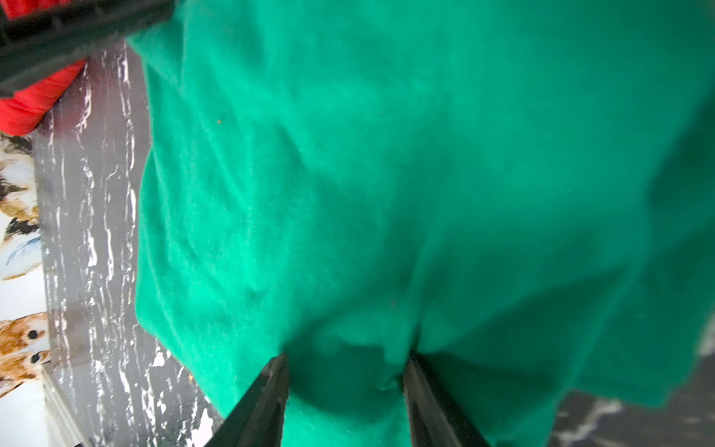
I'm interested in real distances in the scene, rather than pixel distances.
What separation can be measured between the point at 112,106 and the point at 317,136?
0.751 feet

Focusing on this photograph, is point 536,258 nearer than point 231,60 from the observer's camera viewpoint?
Yes

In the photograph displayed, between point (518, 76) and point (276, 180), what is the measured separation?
7.9 centimetres

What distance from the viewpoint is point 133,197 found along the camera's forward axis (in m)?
0.204

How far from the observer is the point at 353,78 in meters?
0.078

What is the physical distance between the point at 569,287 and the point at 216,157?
0.134m

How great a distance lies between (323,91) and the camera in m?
0.082

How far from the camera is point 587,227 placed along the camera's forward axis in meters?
0.064

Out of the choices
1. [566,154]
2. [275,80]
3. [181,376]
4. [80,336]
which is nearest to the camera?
[566,154]

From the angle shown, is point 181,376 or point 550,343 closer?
point 550,343

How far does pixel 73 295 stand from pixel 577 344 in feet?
1.620

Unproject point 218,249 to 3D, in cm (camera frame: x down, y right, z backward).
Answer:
(1.0, -6.0, -11.7)

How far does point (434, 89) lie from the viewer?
72 millimetres

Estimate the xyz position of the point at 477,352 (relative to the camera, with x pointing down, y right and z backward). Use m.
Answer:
(0.038, 0.042, -0.081)

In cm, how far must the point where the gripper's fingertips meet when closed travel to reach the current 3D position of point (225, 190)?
8.7

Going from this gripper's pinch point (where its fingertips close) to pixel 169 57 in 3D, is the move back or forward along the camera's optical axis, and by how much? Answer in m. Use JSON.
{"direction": "forward", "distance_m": 0.023}

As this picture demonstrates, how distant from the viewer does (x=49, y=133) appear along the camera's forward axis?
0.302 m

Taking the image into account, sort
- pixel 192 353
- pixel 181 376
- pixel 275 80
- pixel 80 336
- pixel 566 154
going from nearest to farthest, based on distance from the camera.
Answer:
1. pixel 566 154
2. pixel 275 80
3. pixel 192 353
4. pixel 181 376
5. pixel 80 336

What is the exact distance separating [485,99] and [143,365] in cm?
31.6

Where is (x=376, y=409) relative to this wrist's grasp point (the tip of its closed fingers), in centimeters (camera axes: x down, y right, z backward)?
(1.6, 1.1, -0.2)

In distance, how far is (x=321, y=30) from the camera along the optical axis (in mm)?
82

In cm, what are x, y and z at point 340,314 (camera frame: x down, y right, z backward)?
(3.2, -0.2, -9.8)

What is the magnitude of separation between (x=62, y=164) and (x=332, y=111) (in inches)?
15.21

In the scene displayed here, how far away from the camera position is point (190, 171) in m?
0.122

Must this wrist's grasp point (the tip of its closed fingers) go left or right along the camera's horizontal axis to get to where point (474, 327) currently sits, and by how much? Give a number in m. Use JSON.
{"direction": "right", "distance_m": 0.040}

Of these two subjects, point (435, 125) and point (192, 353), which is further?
point (192, 353)

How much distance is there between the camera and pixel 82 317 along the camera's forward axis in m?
0.313
